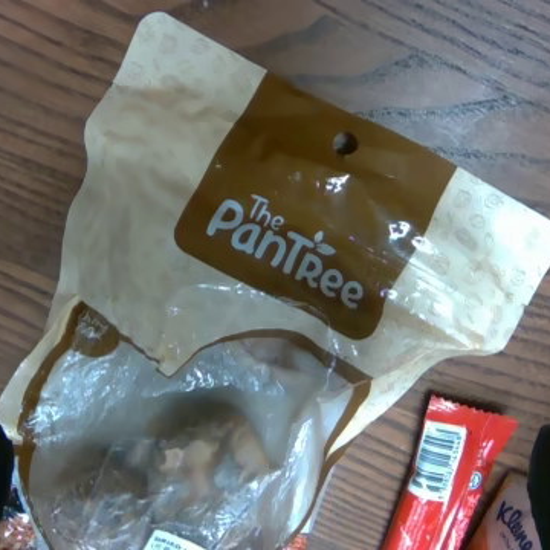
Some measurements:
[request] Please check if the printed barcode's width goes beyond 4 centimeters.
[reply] no
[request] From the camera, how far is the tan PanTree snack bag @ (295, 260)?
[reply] It's 15.3 centimeters away.
